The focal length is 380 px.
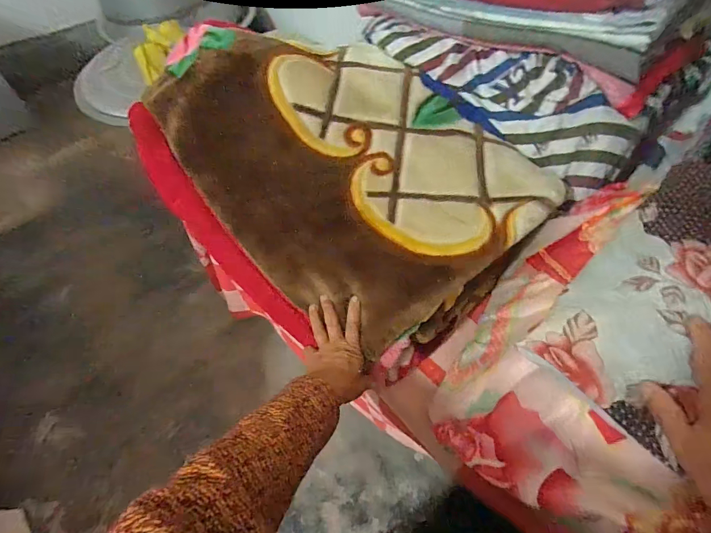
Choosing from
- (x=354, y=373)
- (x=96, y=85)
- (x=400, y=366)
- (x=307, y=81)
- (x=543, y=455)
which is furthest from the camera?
(x=96, y=85)

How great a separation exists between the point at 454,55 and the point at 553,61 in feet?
0.544

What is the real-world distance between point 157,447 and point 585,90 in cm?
128.6

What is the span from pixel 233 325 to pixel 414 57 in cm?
89.8

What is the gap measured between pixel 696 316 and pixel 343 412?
783 mm

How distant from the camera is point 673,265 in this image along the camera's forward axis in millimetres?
353

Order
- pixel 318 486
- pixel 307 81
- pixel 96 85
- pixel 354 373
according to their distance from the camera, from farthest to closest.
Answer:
pixel 96 85
pixel 318 486
pixel 307 81
pixel 354 373

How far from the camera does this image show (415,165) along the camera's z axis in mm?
615

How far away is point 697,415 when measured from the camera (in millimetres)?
310

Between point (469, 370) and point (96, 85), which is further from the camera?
point (96, 85)

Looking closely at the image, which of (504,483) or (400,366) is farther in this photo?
(400,366)

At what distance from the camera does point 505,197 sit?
0.581 meters

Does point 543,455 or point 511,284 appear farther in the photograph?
point 511,284

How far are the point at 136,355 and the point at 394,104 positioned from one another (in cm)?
98.1

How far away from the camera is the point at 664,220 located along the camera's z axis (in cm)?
38.9

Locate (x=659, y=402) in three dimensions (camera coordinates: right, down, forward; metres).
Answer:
(0.257, 0.116, 0.323)

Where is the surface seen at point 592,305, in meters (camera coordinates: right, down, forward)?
(0.224, 0.037, 0.361)

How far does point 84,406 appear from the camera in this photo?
1010 mm

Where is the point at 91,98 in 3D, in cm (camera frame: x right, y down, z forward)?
(-84.7, -54.1, 122.7)

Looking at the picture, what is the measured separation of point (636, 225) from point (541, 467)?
10.67 inches

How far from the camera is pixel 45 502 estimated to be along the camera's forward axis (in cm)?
90.6

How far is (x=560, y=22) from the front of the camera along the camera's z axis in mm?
575

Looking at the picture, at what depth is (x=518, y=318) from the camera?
50.0 cm
